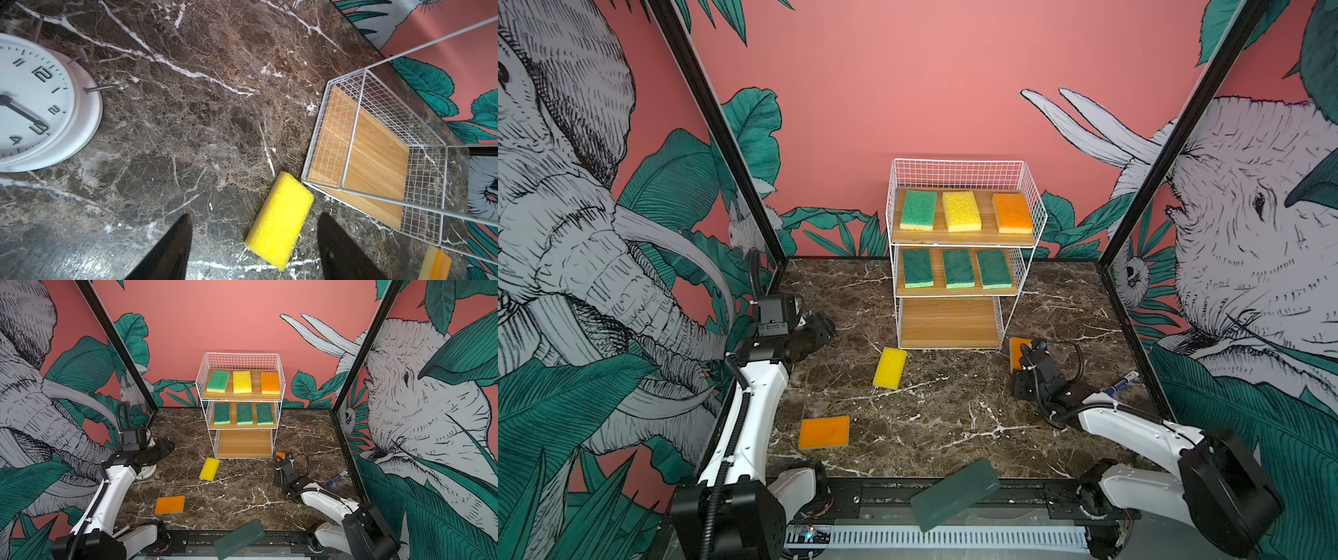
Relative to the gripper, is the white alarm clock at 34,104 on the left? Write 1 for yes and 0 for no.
1

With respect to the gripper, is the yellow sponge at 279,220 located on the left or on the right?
Right

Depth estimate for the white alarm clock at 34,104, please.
164 millimetres

